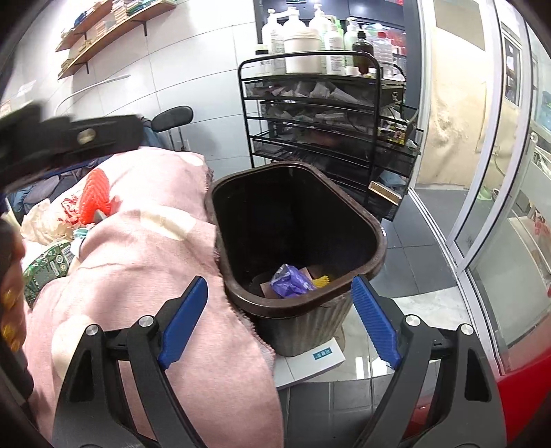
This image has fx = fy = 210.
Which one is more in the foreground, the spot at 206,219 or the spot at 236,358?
The spot at 236,358

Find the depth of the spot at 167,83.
101.3 cm

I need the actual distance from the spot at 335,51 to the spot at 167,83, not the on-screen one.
118.4 cm

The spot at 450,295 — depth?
72.9 cm

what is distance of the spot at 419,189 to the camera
136.9 cm

